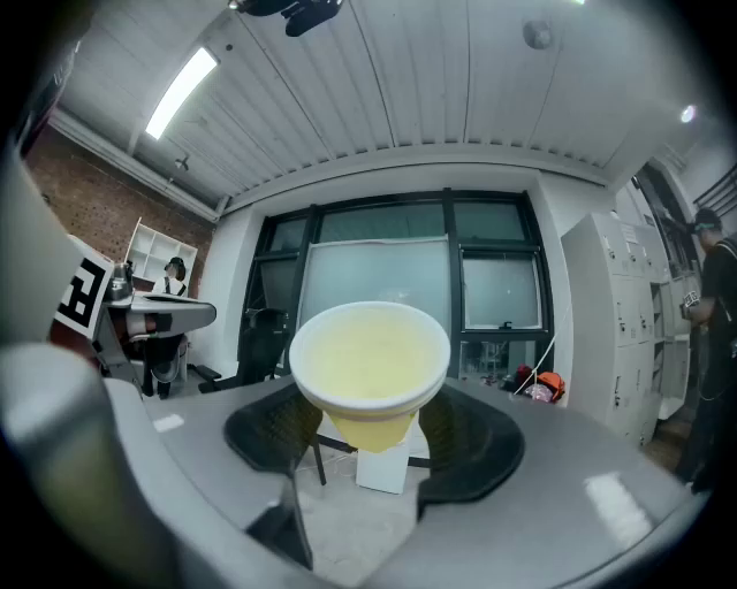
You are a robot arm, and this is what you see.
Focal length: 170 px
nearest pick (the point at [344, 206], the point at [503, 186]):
point at [503, 186]
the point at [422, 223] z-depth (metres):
1.82
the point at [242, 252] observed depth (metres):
2.04
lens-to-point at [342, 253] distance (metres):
1.90
